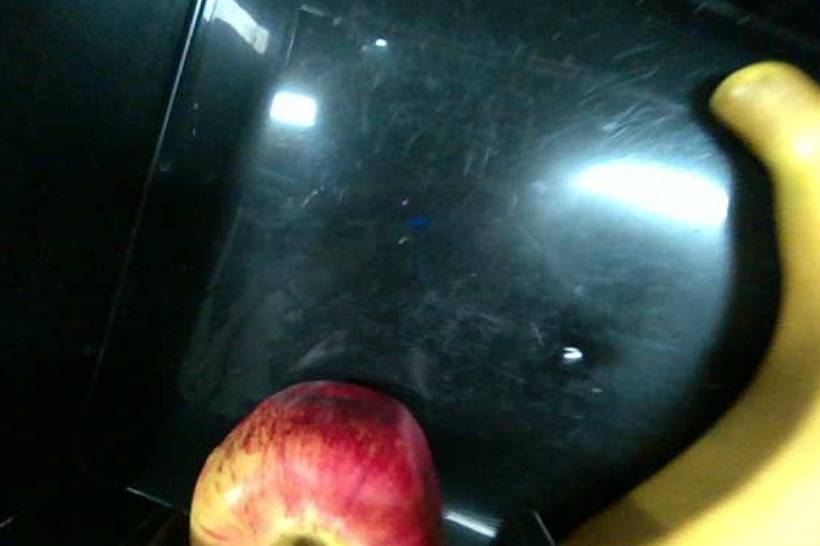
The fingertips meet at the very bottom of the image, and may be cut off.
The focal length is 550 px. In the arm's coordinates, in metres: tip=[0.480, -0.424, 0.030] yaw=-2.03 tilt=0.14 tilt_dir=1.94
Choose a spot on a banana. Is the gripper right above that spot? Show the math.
Banana: at (714, 529)
Spot straight below the gripper: (346, 542)
Gap right in the image ≈ 0.103 m
Gap up in the image ≈ 0.011 m
Image right, in the arm's axes = (cos(yaw), sin(yaw)) = (cos(-2.03), sin(-2.03)) = (-0.443, -0.896)
Image up, in the arm's axes = (-sin(yaw), cos(yaw)) = (0.896, -0.443)
Move = gap right × image right + gap up × image up = 0.103 × (-0.443, -0.896) + 0.011 × (0.896, -0.443) = (-0.036, -0.097) m
New position = tip + move = (0.480, -0.424) + (-0.036, -0.097) = (0.444, -0.521) m
Distance to move = √((-0.036)² + (-0.097)²) = 0.103 m
Lined up (within 0.02 m)? 0.103 ≥ 0.02, so no
